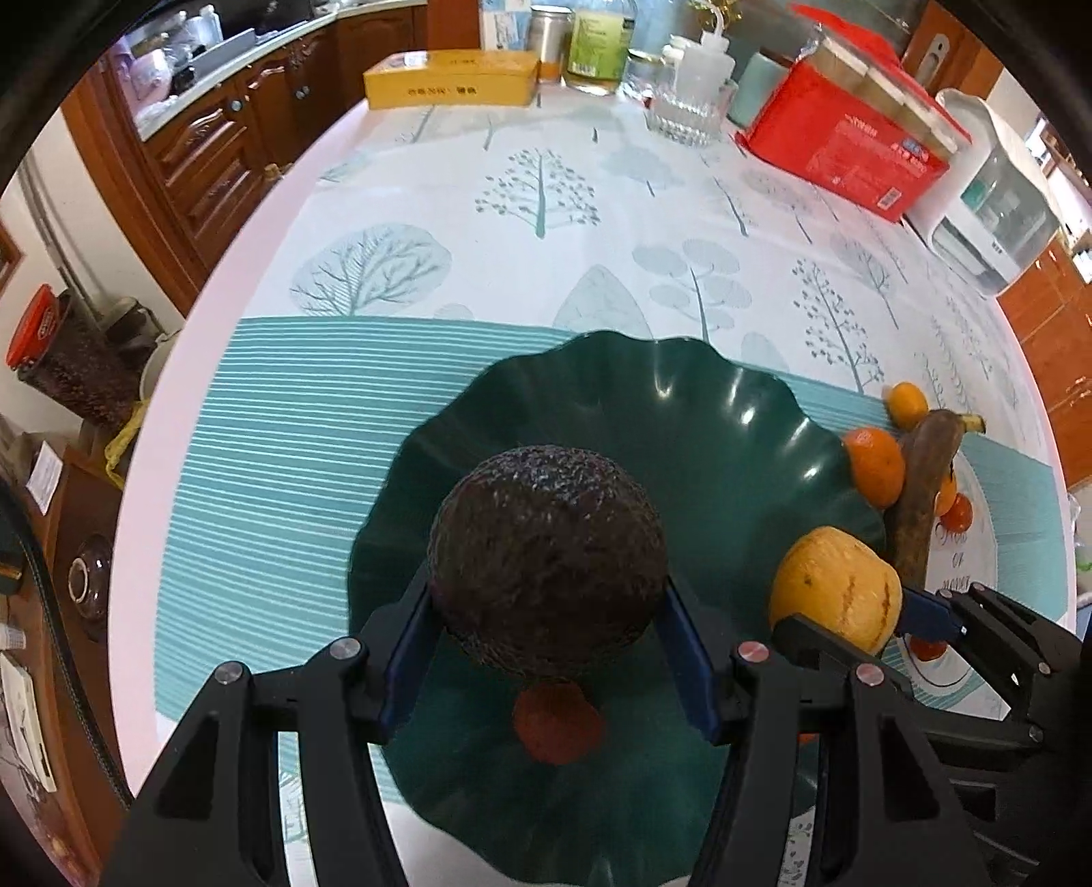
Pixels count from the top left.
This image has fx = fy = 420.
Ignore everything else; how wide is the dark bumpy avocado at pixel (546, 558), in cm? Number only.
5.9

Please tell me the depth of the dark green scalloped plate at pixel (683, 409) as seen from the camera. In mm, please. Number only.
183

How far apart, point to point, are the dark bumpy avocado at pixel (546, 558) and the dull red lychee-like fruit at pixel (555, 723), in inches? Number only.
2.8

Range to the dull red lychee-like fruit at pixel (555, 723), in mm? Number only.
117

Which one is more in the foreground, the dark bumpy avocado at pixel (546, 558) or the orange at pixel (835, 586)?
dark bumpy avocado

